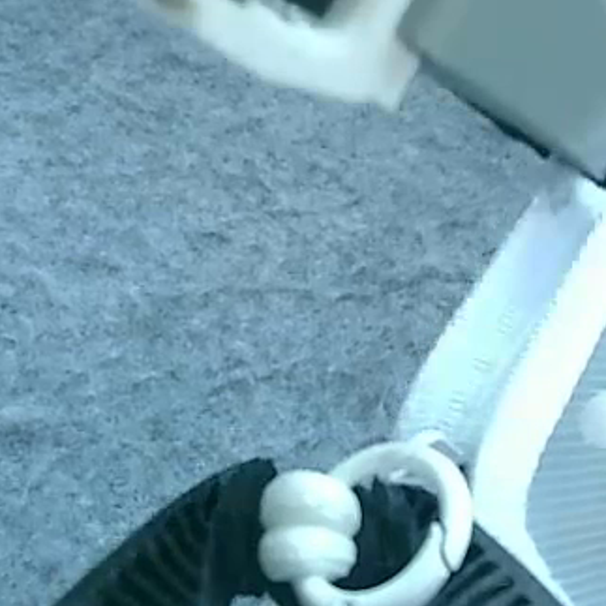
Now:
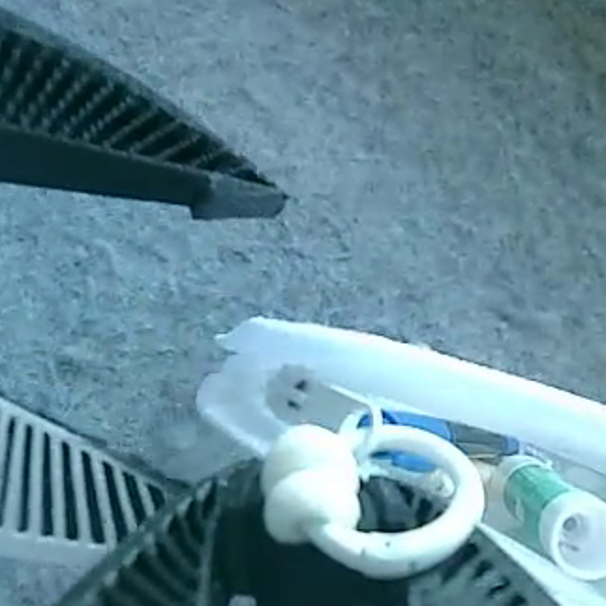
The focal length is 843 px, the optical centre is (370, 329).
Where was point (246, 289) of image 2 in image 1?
[236, 274]
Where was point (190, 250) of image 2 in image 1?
[149, 248]
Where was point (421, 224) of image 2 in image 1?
[440, 137]
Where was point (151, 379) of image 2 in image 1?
[133, 422]
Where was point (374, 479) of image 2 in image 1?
moved
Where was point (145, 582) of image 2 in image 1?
on the gripper
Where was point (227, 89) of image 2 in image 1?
[151, 58]
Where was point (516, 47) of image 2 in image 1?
out of view
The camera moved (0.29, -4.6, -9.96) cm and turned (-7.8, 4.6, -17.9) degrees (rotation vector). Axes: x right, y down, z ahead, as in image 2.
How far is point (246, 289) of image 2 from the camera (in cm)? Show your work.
Same point in image 1: (236, 274)
Lens distortion: small
Corrected for the turn = (236, 274) rotated by (7.8, -4.6, 17.9) degrees = (206, 106)
Disparity in y = 106 - 289 = -183 px
Pixels from centre = 106 - 329 = -223 px
Depth = (focal length × move down - pixels from centre × move ahead) / disparity = (843 × (-4.6) - (-223) × (-9.96)) / (-183) = (-3877.8 - 2221.08) / (-183) = -6098.88 / (-183) = 33.3 cm
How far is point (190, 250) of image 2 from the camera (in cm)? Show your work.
Same point in image 1: (149, 248)
Lens distortion: small
Corrected for the turn = (149, 248) rotated by (7.8, -4.6, 17.9) degrees = (125, 49)
Disparity in y = 49 - 250 = -201 px
Pixels from centre = 49 - 329 = -280 px
Depth = (focal length × move down - pixels from centre × move ahead) / disparity = (843 × (-4.6) - (-280) × (-9.96)) / (-201) = (-3877.8 - 2788.8) / (-201) = -6666.6 / (-201) = 33.2 cm
